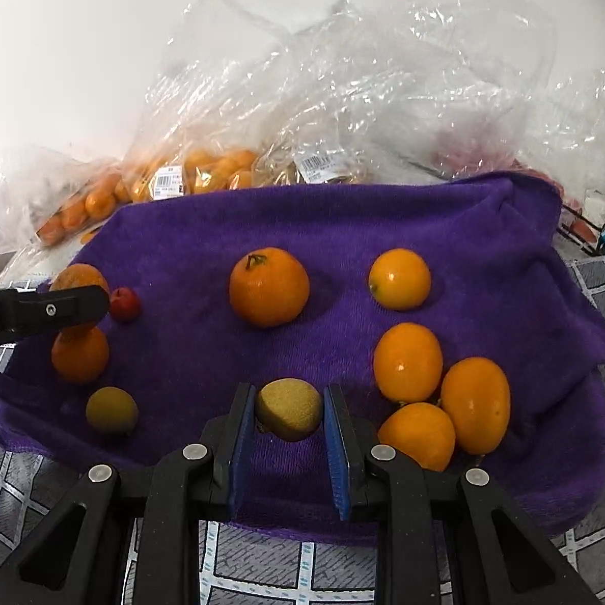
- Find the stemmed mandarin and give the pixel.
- (269, 286)
